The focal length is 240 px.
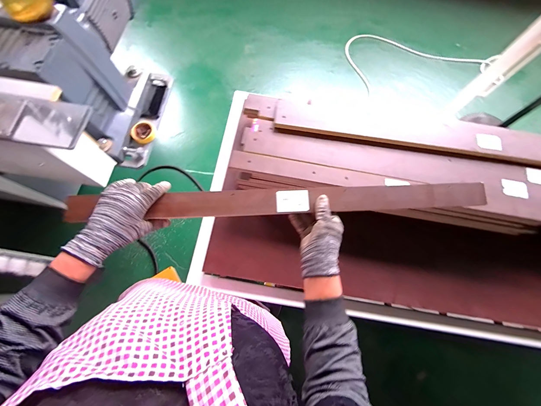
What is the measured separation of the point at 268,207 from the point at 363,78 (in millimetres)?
2037

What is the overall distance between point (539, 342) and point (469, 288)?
0.239 m

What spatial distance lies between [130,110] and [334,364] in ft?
3.702

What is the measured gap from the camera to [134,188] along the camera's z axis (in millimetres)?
434

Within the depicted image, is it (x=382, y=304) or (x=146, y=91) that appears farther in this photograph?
(x=146, y=91)

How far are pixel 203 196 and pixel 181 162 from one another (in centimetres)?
131.1

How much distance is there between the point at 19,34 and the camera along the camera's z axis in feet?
2.291

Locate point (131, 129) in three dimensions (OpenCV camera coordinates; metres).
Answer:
(-0.578, -0.307, 1.005)

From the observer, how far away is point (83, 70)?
790mm

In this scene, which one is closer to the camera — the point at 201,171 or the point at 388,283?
the point at 388,283

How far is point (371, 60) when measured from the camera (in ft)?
7.020

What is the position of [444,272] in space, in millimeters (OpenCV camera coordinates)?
(567, 227, 787)

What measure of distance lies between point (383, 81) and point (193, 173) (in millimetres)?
1771

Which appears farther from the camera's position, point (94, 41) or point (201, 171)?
point (201, 171)

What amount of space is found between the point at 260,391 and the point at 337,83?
2.241 meters

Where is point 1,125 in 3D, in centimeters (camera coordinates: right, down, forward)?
(-67.0, -19.2, 60.2)

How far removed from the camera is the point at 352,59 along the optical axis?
2.146m

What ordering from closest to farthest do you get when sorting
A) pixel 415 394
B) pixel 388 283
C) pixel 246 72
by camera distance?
pixel 388 283 < pixel 415 394 < pixel 246 72

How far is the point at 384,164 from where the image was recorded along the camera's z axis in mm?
639

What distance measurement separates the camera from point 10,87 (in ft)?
2.070

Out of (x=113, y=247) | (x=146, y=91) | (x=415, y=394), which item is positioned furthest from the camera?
(x=415, y=394)

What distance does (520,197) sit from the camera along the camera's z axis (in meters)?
0.657

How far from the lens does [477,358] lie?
1.309m
